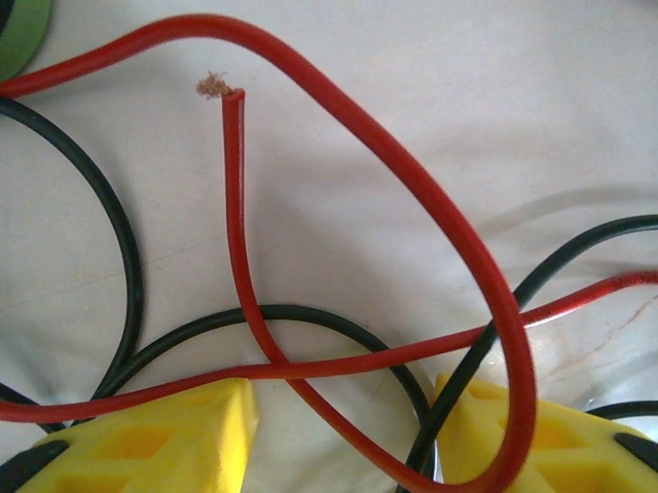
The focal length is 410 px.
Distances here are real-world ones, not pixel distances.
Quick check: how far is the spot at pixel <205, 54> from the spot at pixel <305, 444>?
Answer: roughly 3.4 inches
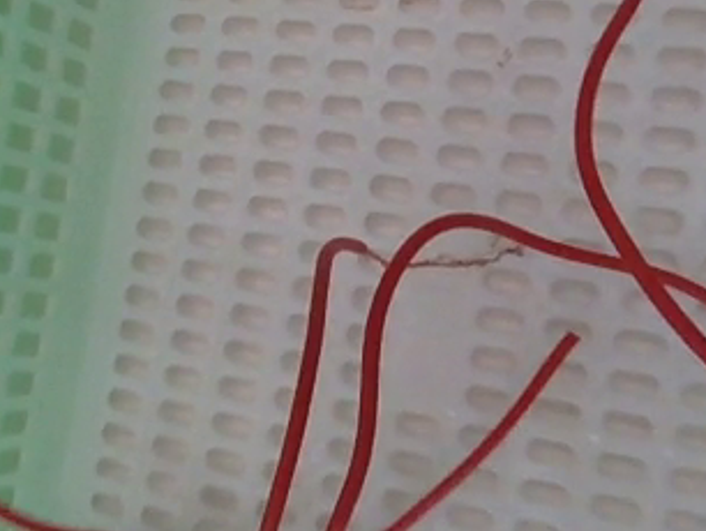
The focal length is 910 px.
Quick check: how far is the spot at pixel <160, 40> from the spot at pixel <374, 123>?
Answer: roughly 2.5 inches
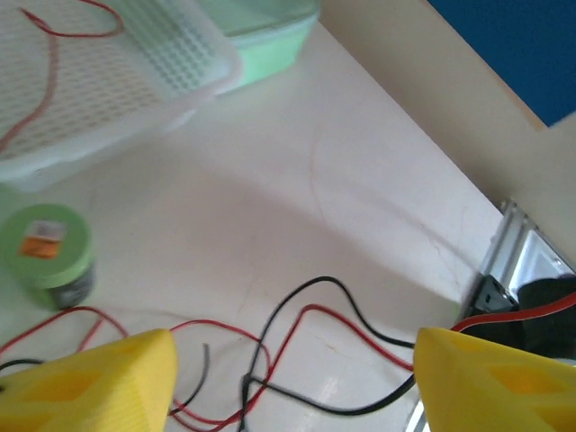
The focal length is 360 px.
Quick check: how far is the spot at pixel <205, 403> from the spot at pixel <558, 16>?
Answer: roughly 26.1 inches
